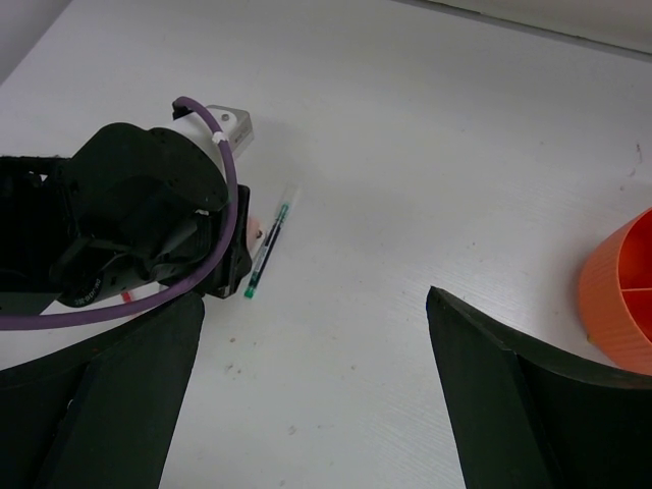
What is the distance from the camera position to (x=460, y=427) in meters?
0.112

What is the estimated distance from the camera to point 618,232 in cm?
33.1

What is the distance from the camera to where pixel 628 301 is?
359 millimetres

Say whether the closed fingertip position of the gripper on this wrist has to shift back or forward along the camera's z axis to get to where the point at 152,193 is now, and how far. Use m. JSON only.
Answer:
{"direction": "forward", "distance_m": 0.058}

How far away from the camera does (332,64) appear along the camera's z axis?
0.522m

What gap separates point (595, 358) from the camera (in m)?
0.367

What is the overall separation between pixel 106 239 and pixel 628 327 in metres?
0.362

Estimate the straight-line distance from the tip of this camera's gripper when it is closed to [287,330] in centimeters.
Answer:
27.8

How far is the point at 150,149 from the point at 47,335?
14.49 inches

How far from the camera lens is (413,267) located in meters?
0.420

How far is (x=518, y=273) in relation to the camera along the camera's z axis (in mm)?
402

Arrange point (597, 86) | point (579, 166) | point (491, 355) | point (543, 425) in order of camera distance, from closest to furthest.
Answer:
point (543, 425)
point (491, 355)
point (579, 166)
point (597, 86)

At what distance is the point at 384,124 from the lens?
0.481m

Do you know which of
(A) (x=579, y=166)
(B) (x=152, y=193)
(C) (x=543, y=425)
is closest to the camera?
(C) (x=543, y=425)

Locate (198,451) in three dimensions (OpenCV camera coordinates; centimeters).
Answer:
(-12.7, 20.0, 39.0)

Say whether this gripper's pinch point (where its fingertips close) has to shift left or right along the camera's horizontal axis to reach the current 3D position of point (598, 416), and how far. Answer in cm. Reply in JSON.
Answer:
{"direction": "right", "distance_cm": 4.2}

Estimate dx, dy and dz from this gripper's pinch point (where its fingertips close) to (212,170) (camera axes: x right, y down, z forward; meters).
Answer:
(-0.063, -0.065, 0.089)

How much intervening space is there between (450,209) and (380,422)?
22.9 cm

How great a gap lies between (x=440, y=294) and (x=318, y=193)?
1.123ft

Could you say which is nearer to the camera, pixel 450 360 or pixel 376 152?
pixel 450 360

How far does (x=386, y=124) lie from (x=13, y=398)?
46.8 centimetres

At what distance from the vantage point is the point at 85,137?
541 mm

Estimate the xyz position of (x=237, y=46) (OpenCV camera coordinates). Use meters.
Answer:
(-0.125, -0.280, 0.556)

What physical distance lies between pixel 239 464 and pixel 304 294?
173mm

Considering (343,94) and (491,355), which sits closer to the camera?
(491,355)

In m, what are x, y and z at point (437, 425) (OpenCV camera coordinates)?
(0.101, 0.164, 0.368)

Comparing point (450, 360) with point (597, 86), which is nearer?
point (450, 360)
